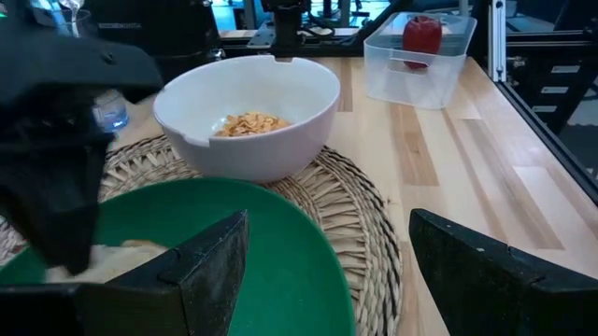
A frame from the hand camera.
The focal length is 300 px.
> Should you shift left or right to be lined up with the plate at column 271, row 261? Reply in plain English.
Going by the photo, left.
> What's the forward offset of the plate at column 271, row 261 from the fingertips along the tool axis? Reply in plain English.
About 10.8 cm along the axis.
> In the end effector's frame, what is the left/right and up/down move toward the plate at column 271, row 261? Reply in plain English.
Move the gripper 3.5 cm to the left and 9.7 cm down.
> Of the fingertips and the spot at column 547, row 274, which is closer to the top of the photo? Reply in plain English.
The fingertips are closer to the top edge than the spot at column 547, row 274.
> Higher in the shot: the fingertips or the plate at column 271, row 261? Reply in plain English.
The fingertips are higher in the shot.
